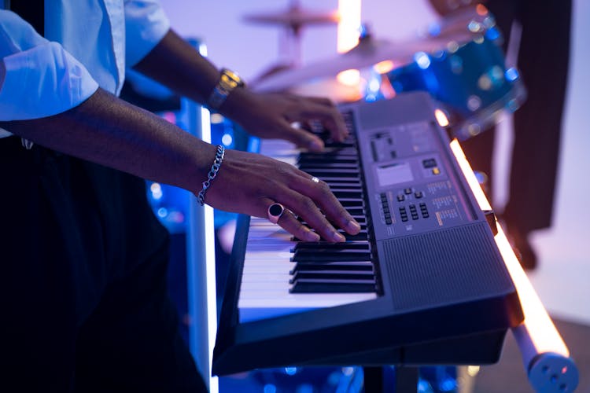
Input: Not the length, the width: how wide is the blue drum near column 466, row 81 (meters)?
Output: 0.29
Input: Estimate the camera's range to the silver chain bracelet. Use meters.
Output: 0.99
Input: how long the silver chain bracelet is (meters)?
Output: 0.07
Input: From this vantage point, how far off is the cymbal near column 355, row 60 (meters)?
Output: 1.91
